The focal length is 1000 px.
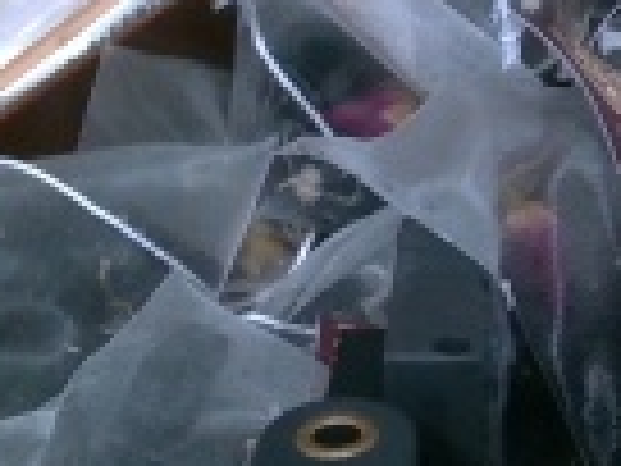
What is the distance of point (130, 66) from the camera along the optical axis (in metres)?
0.13

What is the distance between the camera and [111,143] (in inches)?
5.20

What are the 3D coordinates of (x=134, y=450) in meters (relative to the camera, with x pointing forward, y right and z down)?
(0.083, -0.014, 0.017)

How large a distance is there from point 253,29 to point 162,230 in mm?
38

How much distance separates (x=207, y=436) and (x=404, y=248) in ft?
0.07

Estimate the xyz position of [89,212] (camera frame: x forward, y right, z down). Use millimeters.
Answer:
(118, -24, -2)

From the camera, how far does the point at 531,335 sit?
0.272 ft

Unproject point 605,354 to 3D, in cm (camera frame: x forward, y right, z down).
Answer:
(8.2, 2.5, 1.0)

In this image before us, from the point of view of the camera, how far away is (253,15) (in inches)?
5.20

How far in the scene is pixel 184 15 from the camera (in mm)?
137

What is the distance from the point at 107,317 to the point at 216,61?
4.5cm

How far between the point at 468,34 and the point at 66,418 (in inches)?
2.22

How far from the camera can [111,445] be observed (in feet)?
0.27

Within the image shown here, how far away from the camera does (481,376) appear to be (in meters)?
0.07

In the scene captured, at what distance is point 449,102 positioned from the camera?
98 millimetres

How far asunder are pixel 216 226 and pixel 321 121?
0.03 m

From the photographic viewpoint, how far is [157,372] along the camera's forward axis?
3.40 inches
